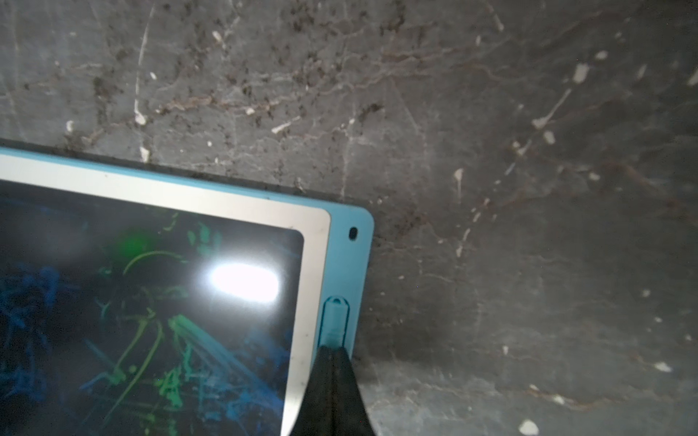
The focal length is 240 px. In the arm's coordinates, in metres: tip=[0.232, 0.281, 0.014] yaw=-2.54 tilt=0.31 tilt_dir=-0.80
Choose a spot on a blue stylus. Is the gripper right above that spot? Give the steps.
Blue stylus: pixel (334, 318)
Where the gripper would land: (341, 348)
Error right in the picture ≈ -0.002 m
Error up in the picture ≈ 0.015 m
Picture right, in the arm's axes = (cos(yaw), sin(yaw)) = (cos(-2.54), sin(-2.54)) = (-0.824, -0.566)
Picture up, in the arm's axes = (-sin(yaw), cos(yaw)) = (0.566, -0.824)
Move = error right × picture right + error up × picture up = -0.002 × (-0.824, -0.566) + 0.015 × (0.566, -0.824) = (0.010, -0.011) m
New position = tip + move = (0.232, 0.281) + (0.010, -0.011) = (0.242, 0.270) m
Length of the move = √(0.010² + (-0.011)²) = 0.015 m
Lined up (within 0.02 m)? 0.015 < 0.02, so yes
